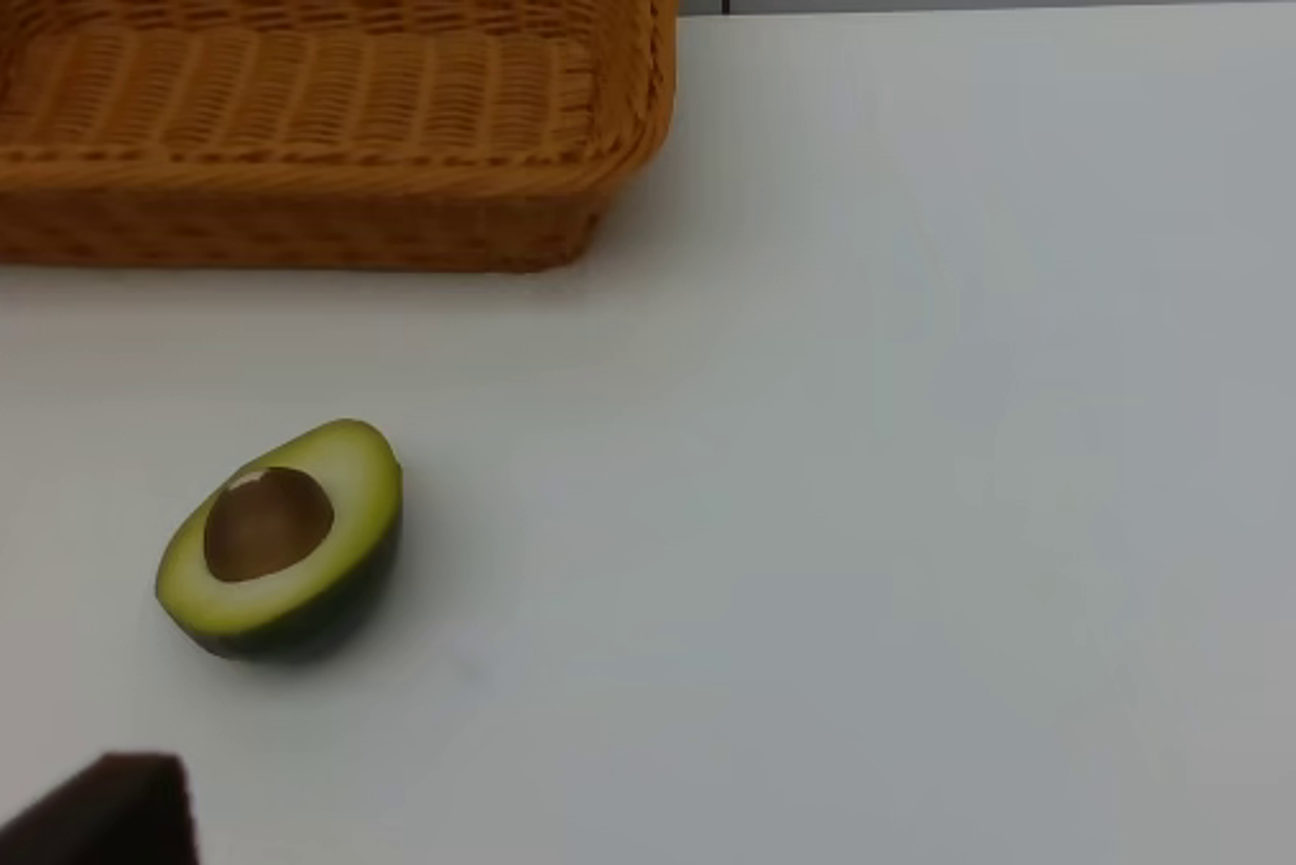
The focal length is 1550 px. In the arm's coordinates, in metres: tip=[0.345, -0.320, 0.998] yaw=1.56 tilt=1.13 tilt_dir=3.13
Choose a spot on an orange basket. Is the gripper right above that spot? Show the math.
Orange basket: at (297, 210)
Going straight down, the gripper lands: below the picture
Error right in the picture ≈ -0.138 m
Error up in the picture ≈ 0.348 m
Picture right, in the arm's axes = (cos(yaw), sin(yaw)) = (cos(1.56), sin(1.56)) = (0.011, 1.000)
Picture up, in the arm's axes = (-sin(yaw), cos(yaw)) = (-1.000, 0.011)
Move = error right · picture right + error up · picture up = -0.138 · (0.011, 1.000) + 0.348 · (-1.000, 0.011) = (-0.350, -0.134) m
Goal = tip + move = (0.345, -0.320) + (-0.350, -0.134) = (-0.005, -0.454) m
Length of the move = √((-0.350)² + (-0.134)²) = 0.375 m
Lined up (within 0.02 m)? 0.375 ≥ 0.02, so no
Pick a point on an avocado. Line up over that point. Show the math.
Avocado: at (281, 537)
Going straight down, the gripper lands: below the picture
Error right in the picture ≈ -0.118 m
Error up in the picture ≈ 0.208 m
Picture right, in the arm's axes = (cos(yaw), sin(yaw)) = (cos(1.56), sin(1.56)) = (0.011, 1.000)
Picture up, in the arm's axes = (-sin(yaw), cos(yaw)) = (-1.000, 0.011)
Move = error right · picture right + error up · picture up = -0.118 · (0.011, 1.000) + 0.208 · (-1.000, 0.011) = (-0.209, -0.116) m
Goal = tip + move = (0.345, -0.320) + (-0.209, -0.116) = (0.136, -0.436) m
Length of the move = √((-0.209)² + (-0.116)²) = 0.239 m
Lined up before the move (within 0.02 m)? 0.239 ≥ 0.02, so no
